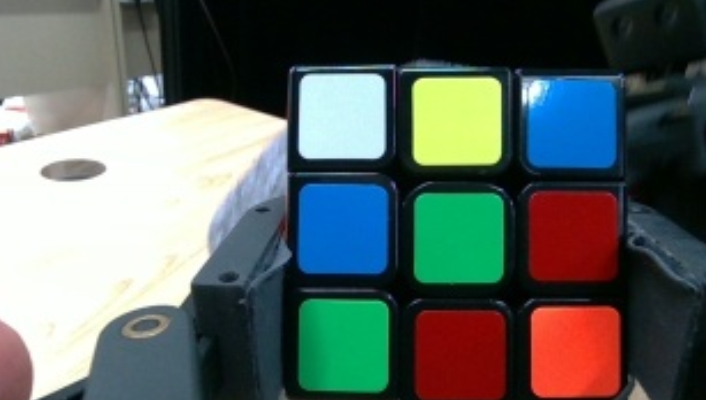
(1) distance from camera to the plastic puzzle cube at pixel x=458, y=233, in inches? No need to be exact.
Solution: Roughly 3 in.
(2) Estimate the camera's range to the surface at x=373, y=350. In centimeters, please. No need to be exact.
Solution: 9 cm or so.
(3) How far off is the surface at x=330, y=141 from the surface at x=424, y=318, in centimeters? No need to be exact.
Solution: Around 4 cm, point to point.
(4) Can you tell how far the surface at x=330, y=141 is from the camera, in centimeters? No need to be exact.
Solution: It's 9 cm away.
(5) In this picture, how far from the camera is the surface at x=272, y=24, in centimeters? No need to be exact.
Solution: Roughly 139 cm from the viewpoint.
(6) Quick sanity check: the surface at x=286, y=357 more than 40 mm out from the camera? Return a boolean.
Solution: true
